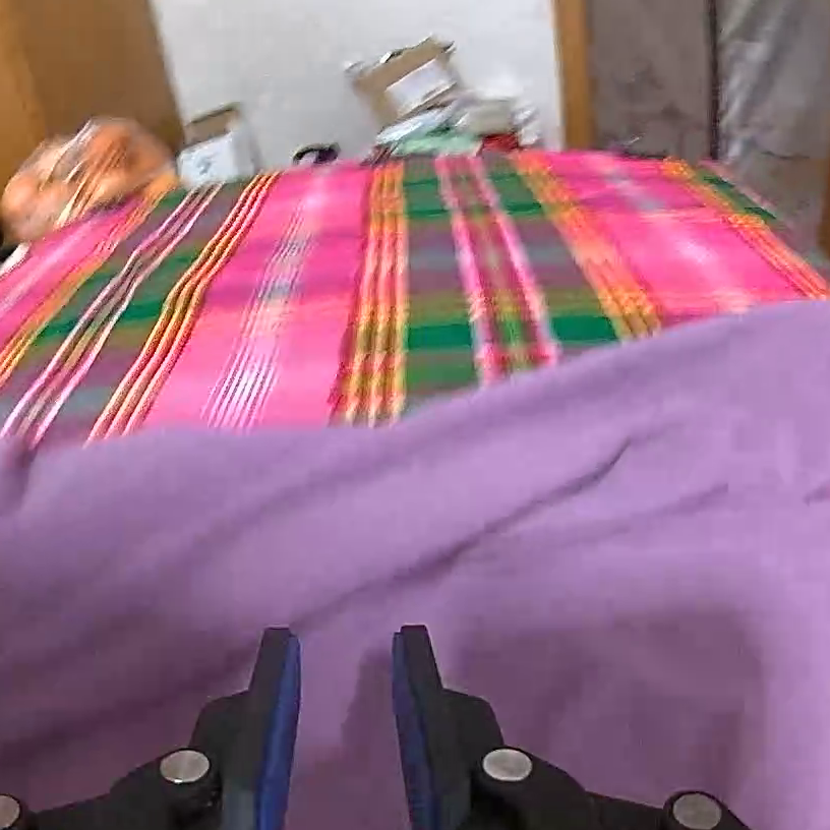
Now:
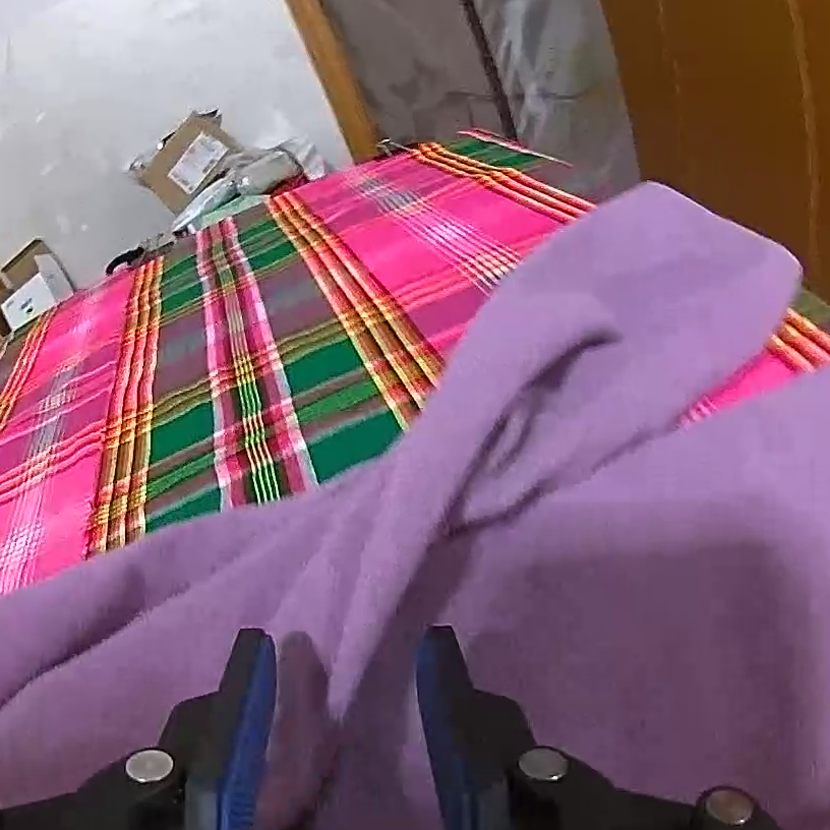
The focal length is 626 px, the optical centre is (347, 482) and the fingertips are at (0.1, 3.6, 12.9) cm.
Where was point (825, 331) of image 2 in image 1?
out of view
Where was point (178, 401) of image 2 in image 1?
[433, 310]
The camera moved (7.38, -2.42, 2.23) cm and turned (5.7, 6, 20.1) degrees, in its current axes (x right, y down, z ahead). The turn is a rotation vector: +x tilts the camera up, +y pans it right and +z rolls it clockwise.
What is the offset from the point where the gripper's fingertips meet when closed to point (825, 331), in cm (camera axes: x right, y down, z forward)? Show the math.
Match in image 1: out of view, so can't triangulate
Depth ≈ 19.0 cm
Right of the camera ≈ 19.1 cm
Down from the camera ≈ -6.0 cm
Offset = (right, down, depth) - fingertips = (19.1, -6.0, 19.0) - (0.1, 3.6, 12.9) = (19.0, -9.6, 6.1) cm
If I closed now, would that point be between the fingertips? no
